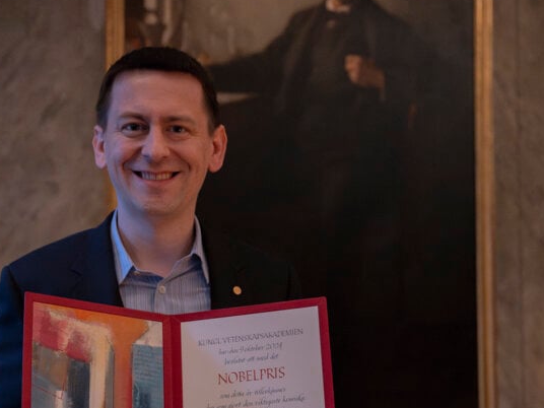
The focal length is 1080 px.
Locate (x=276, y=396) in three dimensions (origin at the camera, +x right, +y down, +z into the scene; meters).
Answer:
(0.01, 0.39, 2.19)

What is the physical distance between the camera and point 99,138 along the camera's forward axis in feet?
8.21

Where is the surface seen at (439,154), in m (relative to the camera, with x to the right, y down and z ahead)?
(0.84, -0.24, 5.39)

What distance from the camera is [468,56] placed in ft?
18.0

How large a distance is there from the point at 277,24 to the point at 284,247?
3.50ft

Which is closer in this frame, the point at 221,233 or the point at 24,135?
the point at 221,233

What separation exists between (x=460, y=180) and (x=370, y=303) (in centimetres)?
78

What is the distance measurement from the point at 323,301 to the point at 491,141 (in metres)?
3.42

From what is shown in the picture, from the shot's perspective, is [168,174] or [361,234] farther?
[361,234]

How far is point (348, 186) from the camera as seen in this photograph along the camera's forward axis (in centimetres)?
523

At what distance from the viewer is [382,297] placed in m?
5.25

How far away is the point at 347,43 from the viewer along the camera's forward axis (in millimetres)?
5296

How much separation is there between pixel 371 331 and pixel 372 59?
4.37ft

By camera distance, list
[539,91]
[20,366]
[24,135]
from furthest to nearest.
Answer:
[539,91] → [24,135] → [20,366]

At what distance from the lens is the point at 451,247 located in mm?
5367

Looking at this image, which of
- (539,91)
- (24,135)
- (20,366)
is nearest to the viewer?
(20,366)

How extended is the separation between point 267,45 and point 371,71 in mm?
544

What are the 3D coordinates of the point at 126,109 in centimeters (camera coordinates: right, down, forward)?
(-33, -21, 242)

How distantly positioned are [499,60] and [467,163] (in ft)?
1.91

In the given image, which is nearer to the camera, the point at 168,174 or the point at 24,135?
the point at 168,174

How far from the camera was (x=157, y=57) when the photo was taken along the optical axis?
2.42m

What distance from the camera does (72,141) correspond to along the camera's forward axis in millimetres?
4780

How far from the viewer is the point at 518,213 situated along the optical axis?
5500 millimetres
